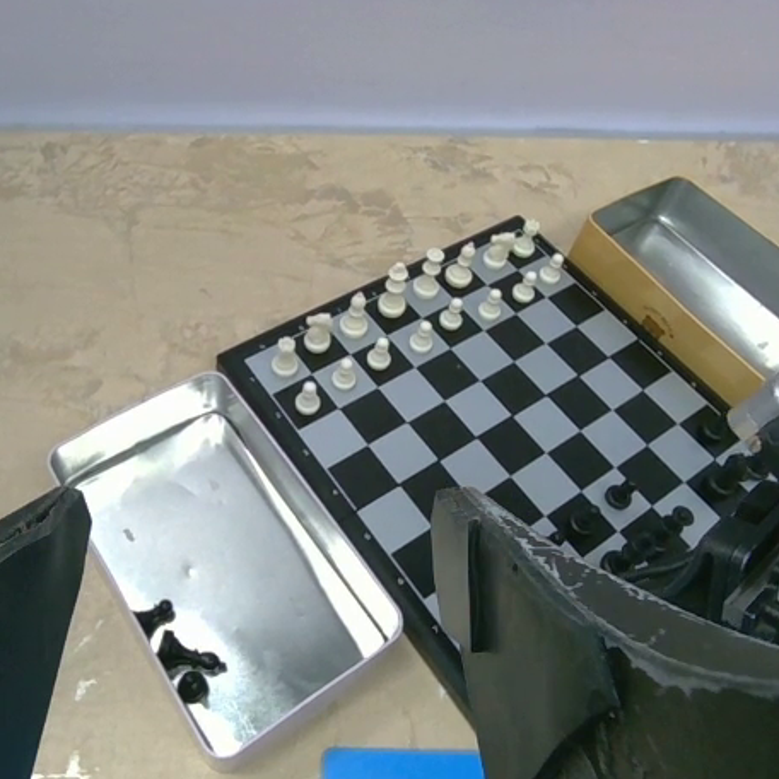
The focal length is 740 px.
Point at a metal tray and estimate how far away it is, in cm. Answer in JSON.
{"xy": [219, 538], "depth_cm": 43.3}
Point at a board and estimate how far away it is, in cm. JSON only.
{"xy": [545, 407], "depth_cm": 48.7}
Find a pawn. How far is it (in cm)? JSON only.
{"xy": [380, 359], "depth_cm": 49.3}
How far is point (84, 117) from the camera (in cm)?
65.9
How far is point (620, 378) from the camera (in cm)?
50.6
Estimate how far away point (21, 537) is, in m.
0.111
